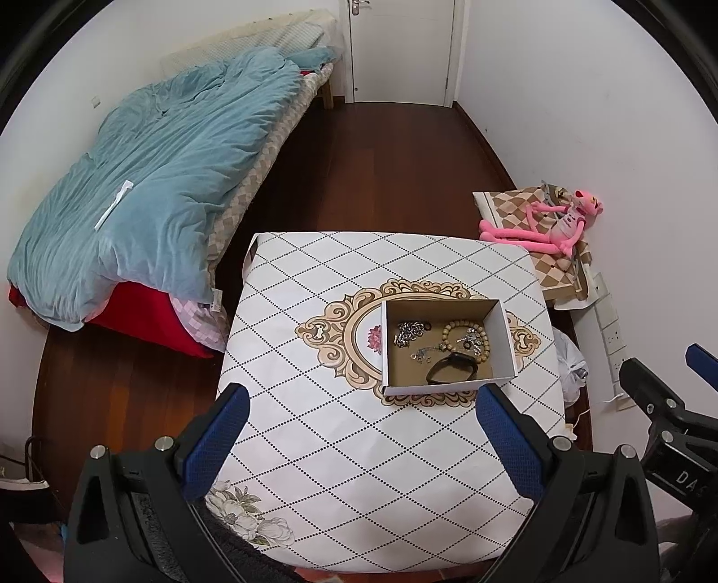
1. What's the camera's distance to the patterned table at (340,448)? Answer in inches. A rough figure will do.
around 13 inches
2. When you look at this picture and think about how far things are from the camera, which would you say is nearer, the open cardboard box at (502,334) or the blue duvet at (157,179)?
the open cardboard box
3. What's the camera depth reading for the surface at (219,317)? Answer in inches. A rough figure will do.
around 22 inches
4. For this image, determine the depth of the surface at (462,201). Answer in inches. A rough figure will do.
around 48 inches
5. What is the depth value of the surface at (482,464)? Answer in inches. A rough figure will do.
around 13 inches
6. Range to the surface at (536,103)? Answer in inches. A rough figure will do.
around 32 inches
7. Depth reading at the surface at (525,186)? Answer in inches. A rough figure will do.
around 43 inches
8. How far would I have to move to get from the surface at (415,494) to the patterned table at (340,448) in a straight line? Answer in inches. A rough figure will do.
around 5 inches
